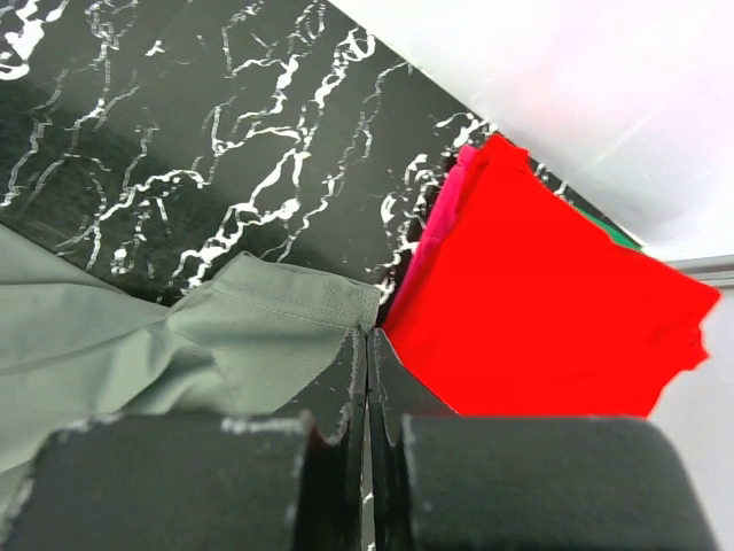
- pixel column 520, row 216 vs pixel column 91, row 358 closest: pixel column 91, row 358
- pixel column 381, row 87 vs pixel column 462, row 21 closest: pixel column 462, row 21
- pixel column 697, row 24 vs pixel column 552, row 364 closest: pixel column 697, row 24
- range to pixel column 20, row 227: 31.1 cm
- direct distance pixel column 91, row 358–pixel column 697, row 24: 44.2 cm
